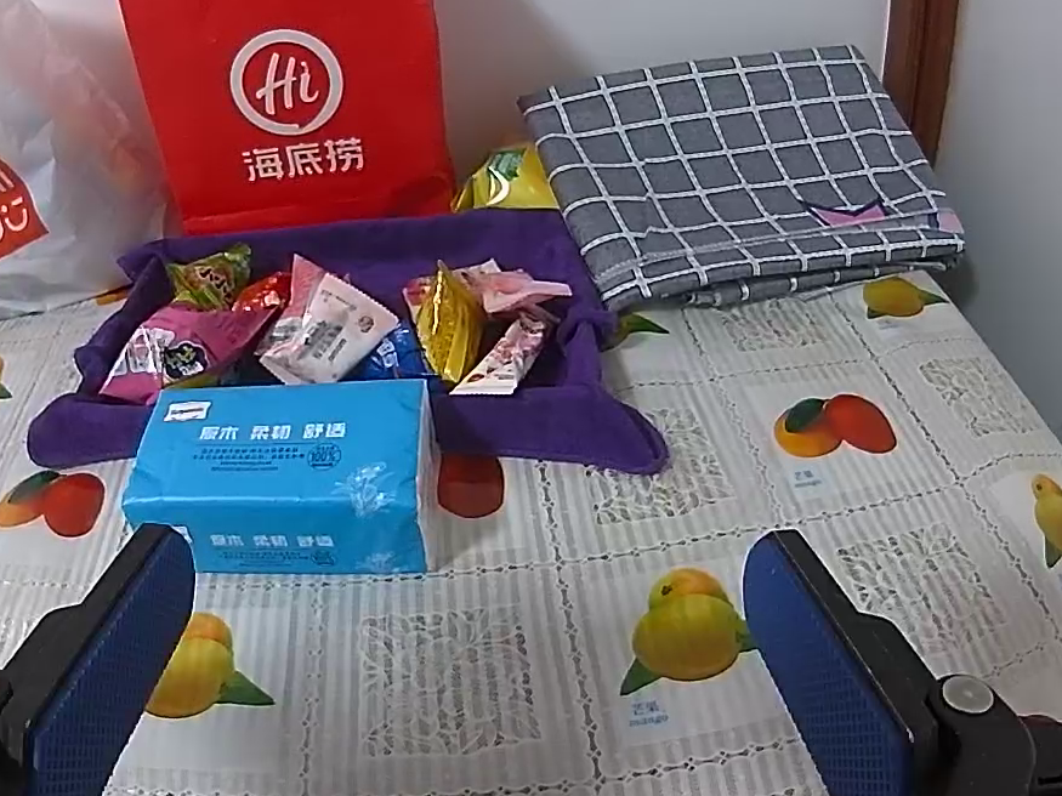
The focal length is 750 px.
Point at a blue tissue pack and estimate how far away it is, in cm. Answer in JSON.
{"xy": [317, 477], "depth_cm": 34.5}
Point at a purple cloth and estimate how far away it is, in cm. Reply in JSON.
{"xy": [560, 416], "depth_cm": 41.0}
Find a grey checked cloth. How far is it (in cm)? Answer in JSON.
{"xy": [714, 181], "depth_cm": 57.3}
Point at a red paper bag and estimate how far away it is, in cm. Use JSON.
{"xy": [283, 39], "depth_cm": 49.5}
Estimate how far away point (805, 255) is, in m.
0.51
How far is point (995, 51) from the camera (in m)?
0.53
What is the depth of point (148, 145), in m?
0.63
